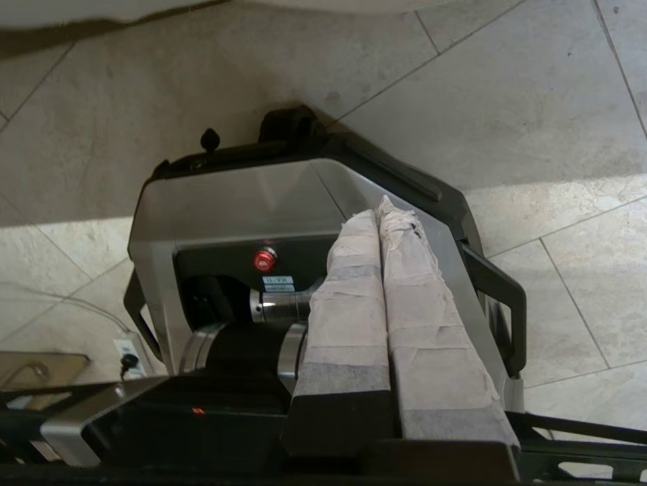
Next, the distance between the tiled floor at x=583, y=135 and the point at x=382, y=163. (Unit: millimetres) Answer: roughly 338 mm
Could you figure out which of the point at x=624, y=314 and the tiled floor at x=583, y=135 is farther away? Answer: the point at x=624, y=314
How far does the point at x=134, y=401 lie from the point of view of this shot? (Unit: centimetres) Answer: roughly 43.6 cm
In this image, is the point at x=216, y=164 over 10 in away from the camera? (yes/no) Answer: yes
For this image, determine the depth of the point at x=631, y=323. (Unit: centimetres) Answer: roughly 73.9 cm
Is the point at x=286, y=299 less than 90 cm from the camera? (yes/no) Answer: yes
